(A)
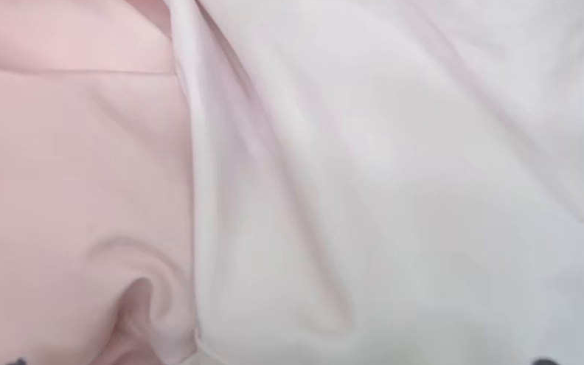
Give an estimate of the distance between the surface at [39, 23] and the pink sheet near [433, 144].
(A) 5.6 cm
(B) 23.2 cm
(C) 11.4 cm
(C)
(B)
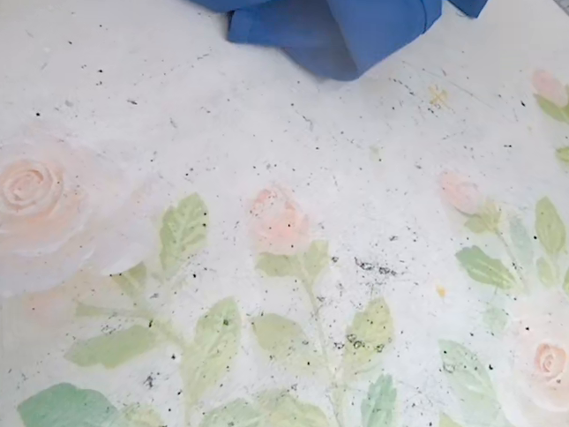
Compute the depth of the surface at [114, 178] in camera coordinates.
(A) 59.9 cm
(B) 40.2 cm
(B)
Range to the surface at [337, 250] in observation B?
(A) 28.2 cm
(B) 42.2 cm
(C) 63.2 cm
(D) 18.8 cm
(B)
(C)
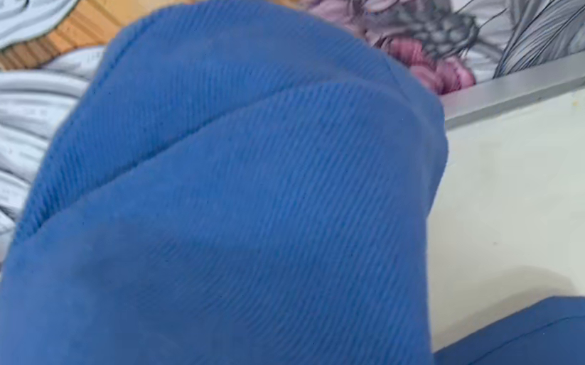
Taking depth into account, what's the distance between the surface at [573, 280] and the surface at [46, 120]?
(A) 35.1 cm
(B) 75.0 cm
(A)
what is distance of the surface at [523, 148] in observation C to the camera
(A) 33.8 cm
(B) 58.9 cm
(A)
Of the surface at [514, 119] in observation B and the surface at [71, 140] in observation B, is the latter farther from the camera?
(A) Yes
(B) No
(B)
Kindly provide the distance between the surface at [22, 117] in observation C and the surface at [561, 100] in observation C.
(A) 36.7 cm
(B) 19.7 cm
(A)
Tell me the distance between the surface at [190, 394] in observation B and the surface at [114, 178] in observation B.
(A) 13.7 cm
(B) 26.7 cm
(A)
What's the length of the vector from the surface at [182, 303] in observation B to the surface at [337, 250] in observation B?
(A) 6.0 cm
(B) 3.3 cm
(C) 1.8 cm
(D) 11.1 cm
(D)
